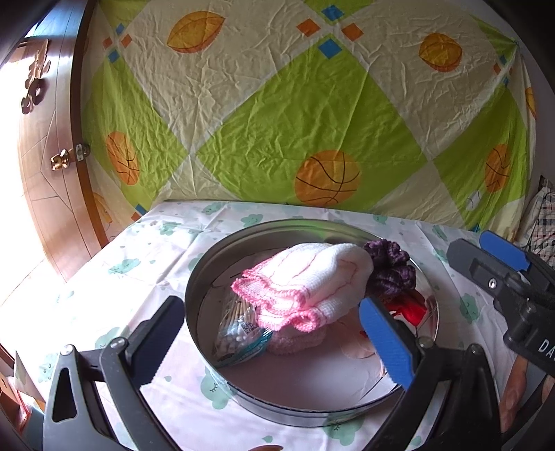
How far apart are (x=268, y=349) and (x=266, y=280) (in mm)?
76

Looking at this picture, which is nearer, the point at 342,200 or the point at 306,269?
the point at 306,269

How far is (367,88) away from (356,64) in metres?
0.06

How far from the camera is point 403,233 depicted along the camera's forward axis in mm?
413

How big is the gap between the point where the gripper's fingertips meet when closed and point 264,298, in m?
0.03

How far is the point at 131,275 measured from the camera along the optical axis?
0.29 meters

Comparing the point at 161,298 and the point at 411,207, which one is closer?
the point at 161,298

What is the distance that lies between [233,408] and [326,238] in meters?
0.27

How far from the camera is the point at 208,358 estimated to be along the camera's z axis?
0.17 m

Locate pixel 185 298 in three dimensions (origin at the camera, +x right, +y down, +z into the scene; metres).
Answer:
(-0.079, 0.056, 0.180)

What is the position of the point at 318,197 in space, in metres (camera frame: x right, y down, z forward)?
(0.108, -0.092, 0.476)

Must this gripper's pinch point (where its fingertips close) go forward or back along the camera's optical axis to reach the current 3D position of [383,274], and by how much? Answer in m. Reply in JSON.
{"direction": "forward", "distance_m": 0.036}

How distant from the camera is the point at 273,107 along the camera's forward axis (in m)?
0.37

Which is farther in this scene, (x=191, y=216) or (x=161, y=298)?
(x=191, y=216)

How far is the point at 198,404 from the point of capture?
0.468 feet

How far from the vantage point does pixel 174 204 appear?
0.54 m

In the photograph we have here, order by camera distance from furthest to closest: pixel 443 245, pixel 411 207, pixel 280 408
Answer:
pixel 411 207 > pixel 443 245 > pixel 280 408

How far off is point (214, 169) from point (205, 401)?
1.475ft

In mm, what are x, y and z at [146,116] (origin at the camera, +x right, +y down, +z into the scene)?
(-310, -300, 394)

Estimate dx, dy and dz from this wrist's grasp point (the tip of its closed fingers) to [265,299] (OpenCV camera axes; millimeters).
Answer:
(-4, 14, 30)

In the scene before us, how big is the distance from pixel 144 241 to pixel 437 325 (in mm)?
480

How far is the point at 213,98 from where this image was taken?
0.37m

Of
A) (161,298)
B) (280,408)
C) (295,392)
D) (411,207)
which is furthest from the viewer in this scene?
(411,207)

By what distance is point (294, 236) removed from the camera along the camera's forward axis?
0.33 meters

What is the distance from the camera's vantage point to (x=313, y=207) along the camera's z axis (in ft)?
1.63

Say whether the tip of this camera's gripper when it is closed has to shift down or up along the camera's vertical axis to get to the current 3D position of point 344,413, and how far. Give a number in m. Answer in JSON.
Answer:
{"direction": "down", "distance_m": 0.076}

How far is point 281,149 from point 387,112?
244 mm
